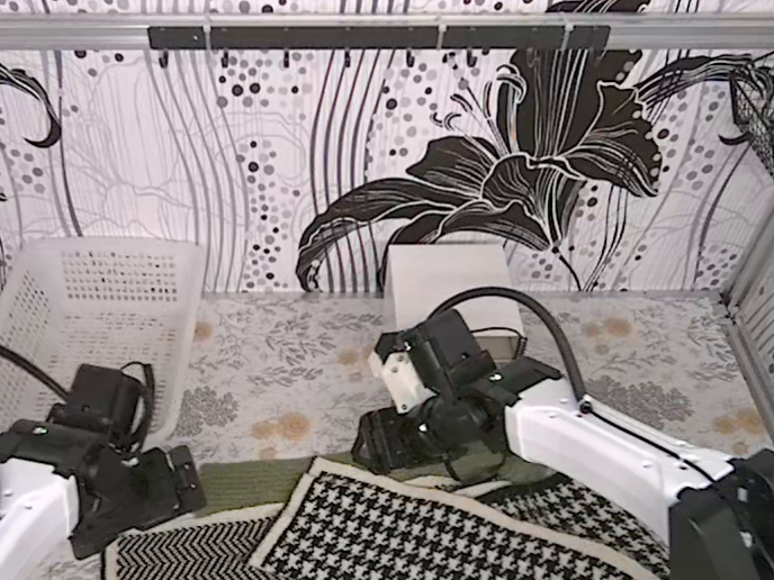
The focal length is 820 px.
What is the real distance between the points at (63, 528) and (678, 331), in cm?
95.2
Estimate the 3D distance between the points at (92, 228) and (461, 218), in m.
0.529
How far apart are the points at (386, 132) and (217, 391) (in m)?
0.412
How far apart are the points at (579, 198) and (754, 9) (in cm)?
30.1
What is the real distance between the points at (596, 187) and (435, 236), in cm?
22.9
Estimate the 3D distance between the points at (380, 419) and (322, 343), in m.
0.343
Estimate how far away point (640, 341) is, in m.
1.180
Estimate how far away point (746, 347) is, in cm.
122.5
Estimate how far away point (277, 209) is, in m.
1.164
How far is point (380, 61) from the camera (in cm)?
99.6
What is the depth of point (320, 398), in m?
1.115
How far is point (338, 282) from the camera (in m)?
1.260
